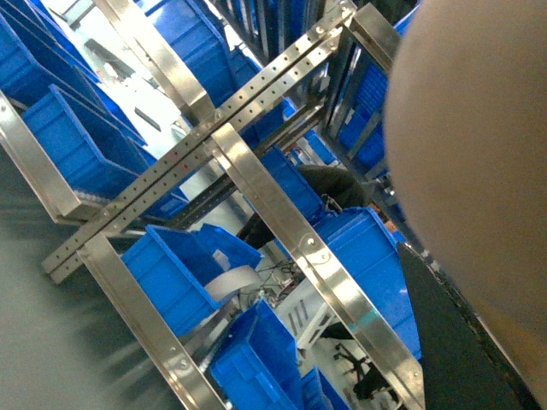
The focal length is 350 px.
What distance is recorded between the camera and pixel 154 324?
1.05 m

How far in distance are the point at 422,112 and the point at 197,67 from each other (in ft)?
4.73

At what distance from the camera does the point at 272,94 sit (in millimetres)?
1102

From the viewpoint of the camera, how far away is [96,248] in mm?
1118

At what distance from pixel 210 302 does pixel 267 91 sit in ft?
2.25

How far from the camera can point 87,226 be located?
43.74 inches

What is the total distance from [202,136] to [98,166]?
365mm

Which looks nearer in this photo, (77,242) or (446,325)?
(446,325)

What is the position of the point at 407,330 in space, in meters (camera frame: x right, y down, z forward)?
(0.416, 0.385, 1.147)

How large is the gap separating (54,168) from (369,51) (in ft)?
3.41

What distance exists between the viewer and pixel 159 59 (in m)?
1.06

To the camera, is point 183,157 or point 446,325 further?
point 183,157

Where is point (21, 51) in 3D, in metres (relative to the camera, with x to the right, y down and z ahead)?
(-0.906, -0.575, 1.194)

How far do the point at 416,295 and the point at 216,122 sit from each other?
3.543 feet

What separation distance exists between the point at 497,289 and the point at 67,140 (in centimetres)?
131.9

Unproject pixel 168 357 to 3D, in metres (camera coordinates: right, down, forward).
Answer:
(-0.344, 0.433, 1.050)

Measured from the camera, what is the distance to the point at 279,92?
1105 millimetres

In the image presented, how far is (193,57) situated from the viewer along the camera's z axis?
131.5 cm

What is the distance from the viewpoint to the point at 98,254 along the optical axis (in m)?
1.12

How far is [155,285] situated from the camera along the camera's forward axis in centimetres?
109.0

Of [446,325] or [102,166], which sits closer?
[446,325]
